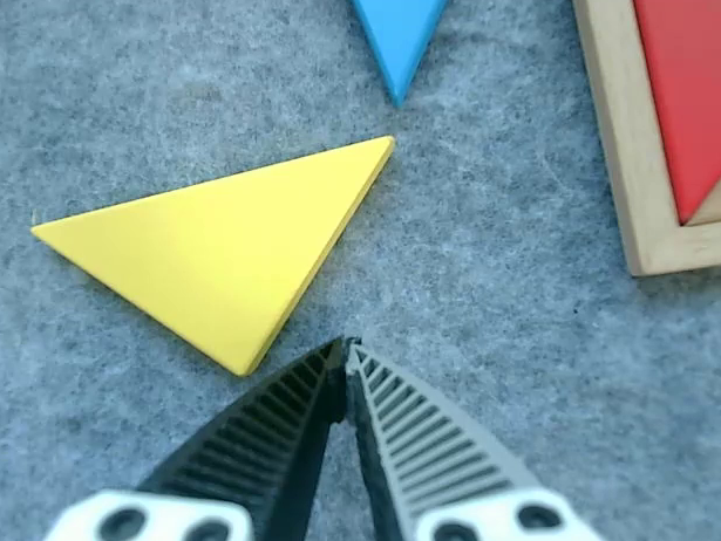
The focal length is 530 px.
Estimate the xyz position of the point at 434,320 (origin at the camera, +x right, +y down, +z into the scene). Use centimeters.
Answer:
(1.8, 1.2, 12.7)

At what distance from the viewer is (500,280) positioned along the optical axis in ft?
0.412

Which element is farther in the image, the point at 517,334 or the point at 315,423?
the point at 517,334

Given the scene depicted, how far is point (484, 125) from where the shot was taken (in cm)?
12.8

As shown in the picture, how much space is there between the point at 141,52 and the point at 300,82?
4.3cm

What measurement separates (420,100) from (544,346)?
66 millimetres

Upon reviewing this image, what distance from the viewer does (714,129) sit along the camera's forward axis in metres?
0.113

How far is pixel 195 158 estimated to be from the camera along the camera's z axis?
0.447ft

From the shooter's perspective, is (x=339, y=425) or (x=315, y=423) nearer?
(x=315, y=423)

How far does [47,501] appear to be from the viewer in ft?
0.440

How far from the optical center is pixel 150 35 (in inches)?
5.50

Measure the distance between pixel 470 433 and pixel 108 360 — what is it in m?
0.095

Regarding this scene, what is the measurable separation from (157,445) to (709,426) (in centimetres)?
13.0

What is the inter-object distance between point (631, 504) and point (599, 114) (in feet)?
0.290

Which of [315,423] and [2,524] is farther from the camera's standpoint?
[2,524]

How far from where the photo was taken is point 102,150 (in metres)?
0.139

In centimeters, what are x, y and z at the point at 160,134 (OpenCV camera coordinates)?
(-5.2, -3.5, 13.8)

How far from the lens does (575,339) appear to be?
0.123 meters

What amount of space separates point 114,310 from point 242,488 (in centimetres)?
7.5

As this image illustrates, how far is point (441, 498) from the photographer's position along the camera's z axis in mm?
76

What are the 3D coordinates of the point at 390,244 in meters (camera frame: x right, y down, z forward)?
(0.007, -0.006, 0.129)
